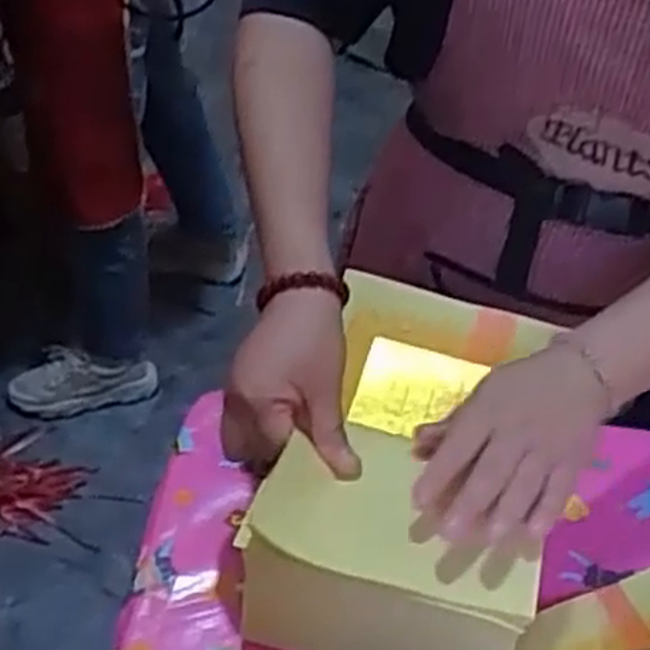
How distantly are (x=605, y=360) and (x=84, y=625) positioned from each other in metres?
1.02

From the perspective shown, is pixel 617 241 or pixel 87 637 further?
pixel 87 637

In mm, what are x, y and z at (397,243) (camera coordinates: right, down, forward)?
(60, -67, 855)

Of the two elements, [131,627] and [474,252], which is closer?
[131,627]

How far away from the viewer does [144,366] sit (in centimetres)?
169.9

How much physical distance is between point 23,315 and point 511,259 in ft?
4.19

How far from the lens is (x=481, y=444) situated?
0.57 meters

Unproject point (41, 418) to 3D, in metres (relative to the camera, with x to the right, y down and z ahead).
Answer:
(-0.466, 0.155, 1.704)

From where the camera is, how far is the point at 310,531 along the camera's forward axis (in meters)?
0.55

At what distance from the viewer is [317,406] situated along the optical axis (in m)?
0.59

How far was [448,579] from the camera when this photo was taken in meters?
0.54

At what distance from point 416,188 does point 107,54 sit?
927 millimetres

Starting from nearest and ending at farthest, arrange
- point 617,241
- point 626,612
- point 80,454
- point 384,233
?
1. point 626,612
2. point 617,241
3. point 384,233
4. point 80,454

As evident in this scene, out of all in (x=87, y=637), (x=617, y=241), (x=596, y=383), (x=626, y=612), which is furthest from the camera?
(x=87, y=637)

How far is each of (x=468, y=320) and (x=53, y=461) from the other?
111.0 cm

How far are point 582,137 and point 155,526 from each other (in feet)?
1.32

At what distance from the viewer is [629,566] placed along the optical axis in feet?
2.38

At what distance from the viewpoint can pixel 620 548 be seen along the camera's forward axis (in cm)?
73.0

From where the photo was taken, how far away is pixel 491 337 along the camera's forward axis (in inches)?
26.53

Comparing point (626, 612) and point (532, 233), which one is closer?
point (626, 612)

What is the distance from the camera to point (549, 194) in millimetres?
753

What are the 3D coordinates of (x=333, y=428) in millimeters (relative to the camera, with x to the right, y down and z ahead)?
(5, 60, 591)

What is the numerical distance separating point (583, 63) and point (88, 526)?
117.5 centimetres
